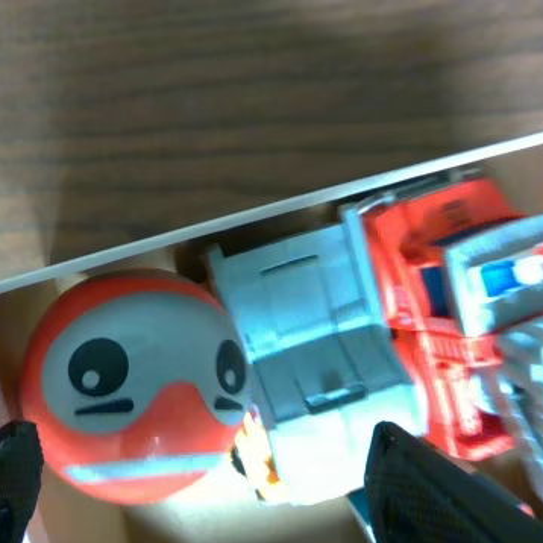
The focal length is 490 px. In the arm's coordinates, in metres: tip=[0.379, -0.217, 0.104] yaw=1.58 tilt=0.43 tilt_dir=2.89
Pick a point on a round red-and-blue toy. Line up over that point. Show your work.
Round red-and-blue toy: pixel (134, 381)
Spot straight below the gripper: (182, 405)
Gap right in the image ~ -0.012 m
Gap up in the image ~ 0.006 m
Image right, in the arm's axes = (cos(yaw), sin(yaw)) = (cos(1.58), sin(1.58)) = (-0.009, 1.000)
Image up, in the arm's axes = (-sin(yaw), cos(yaw)) = (-1.000, -0.009)
Move = gap right * image right + gap up * image up = -0.012 * (-0.009, 1.000) + 0.006 * (-1.000, -0.009) = (-0.006, -0.012) m
Target = tip + move = (0.379, -0.217) + (-0.006, -0.012) = (0.373, -0.229) m
Length of the move = sqrt((-0.006)**2 + (-0.012)**2) = 0.013 m
Lined up to begin with (within 0.02 m)? 0.013 < 0.02, so yes
